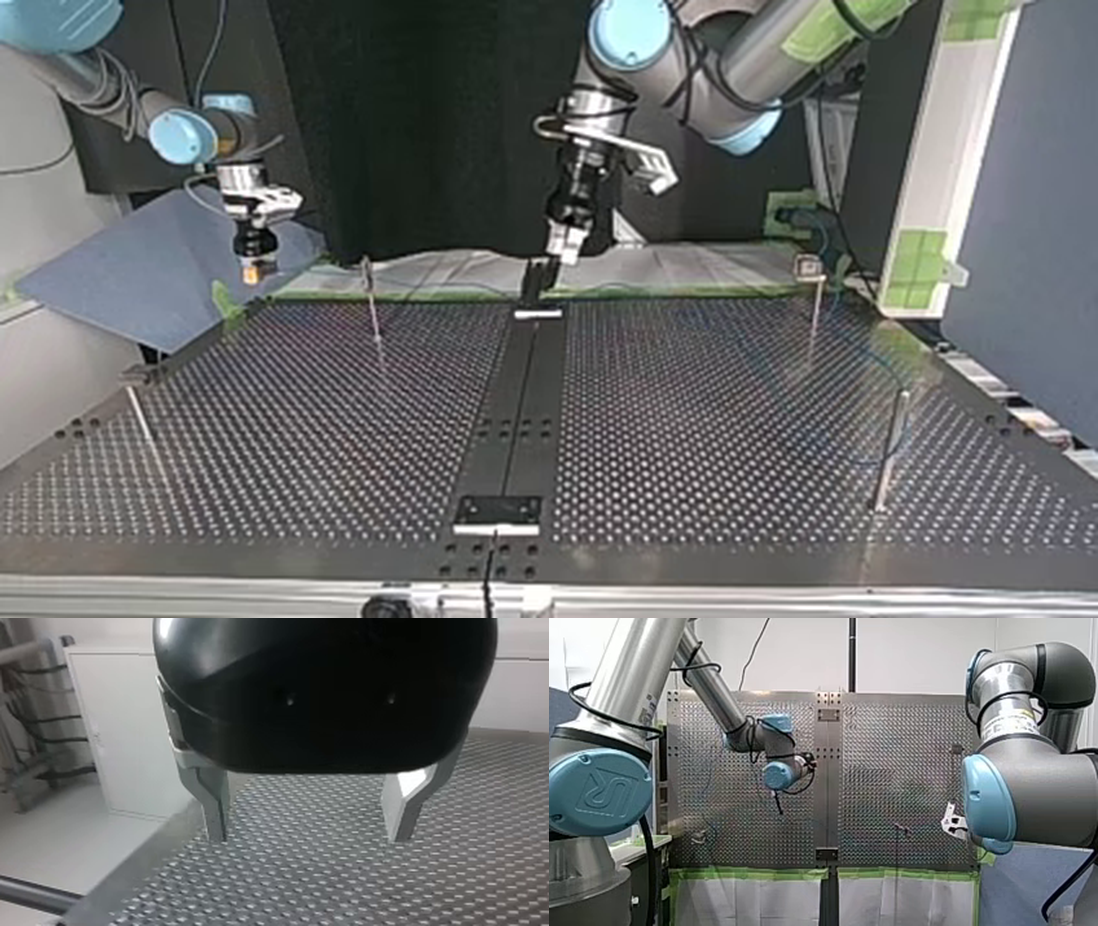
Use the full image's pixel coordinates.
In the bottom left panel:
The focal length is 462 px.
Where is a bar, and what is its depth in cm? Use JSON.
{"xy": [5, 888], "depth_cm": 57.3}
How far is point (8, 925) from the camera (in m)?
1.579
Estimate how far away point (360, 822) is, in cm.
61.4
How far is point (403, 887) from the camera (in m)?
0.498
